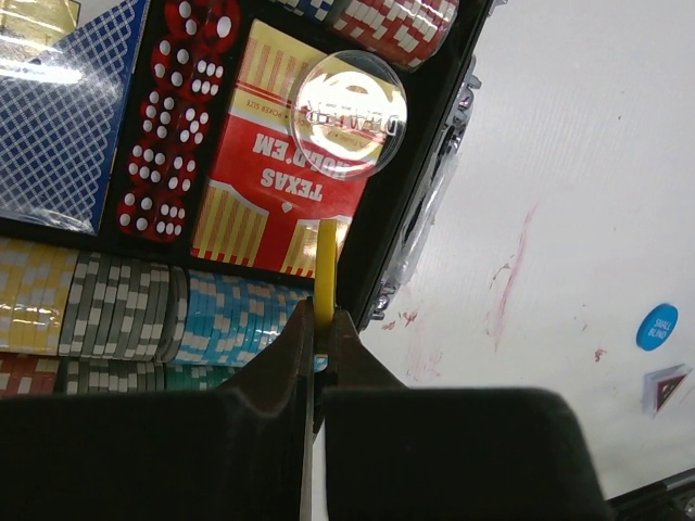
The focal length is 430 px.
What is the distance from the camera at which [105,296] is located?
0.15 m

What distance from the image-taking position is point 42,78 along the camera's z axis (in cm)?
12.9

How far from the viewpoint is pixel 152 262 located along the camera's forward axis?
0.17 metres

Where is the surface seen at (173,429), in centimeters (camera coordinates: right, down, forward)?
(-1.6, 1.5, 3.8)

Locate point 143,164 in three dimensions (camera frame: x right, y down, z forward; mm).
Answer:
(-74, -37, 152)

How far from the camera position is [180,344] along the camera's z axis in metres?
0.16

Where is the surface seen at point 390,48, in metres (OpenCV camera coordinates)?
(0.015, -0.082, 0.160)

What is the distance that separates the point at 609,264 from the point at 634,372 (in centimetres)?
16.6

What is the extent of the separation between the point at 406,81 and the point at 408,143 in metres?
0.03

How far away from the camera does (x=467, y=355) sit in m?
0.31

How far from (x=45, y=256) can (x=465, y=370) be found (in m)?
0.27

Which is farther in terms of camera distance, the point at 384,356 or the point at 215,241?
the point at 384,356

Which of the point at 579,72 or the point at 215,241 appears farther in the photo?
the point at 579,72

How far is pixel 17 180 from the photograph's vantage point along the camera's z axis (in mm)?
136

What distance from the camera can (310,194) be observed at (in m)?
0.18

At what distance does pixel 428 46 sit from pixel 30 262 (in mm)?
159

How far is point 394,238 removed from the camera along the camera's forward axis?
0.20m

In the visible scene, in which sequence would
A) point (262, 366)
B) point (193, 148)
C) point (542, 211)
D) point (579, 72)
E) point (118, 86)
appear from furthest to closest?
point (542, 211) → point (579, 72) → point (193, 148) → point (118, 86) → point (262, 366)

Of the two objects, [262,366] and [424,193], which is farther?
[424,193]

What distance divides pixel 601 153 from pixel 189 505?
1.061ft

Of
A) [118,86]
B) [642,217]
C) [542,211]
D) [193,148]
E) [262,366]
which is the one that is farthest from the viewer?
[642,217]

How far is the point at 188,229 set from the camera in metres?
0.17

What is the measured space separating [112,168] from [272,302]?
0.08 meters
